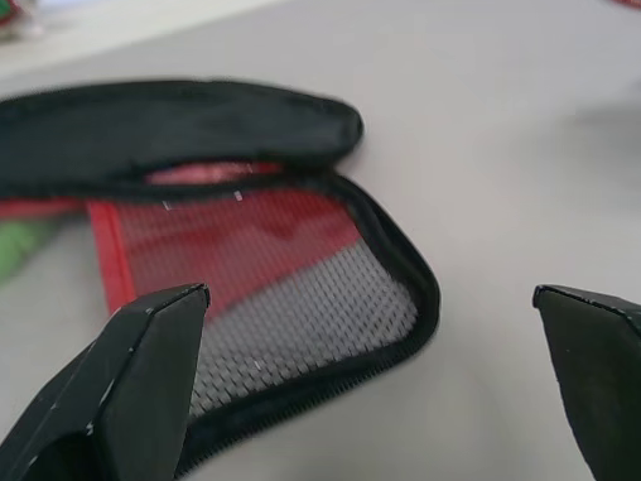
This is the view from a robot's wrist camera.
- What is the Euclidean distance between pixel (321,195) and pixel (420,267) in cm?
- 6.7cm
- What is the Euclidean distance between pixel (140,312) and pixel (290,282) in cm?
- 11.6cm
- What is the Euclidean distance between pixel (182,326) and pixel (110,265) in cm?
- 11.7cm
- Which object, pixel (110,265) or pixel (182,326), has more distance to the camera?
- Looks like pixel (110,265).
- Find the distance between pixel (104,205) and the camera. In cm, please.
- About 22.3cm.
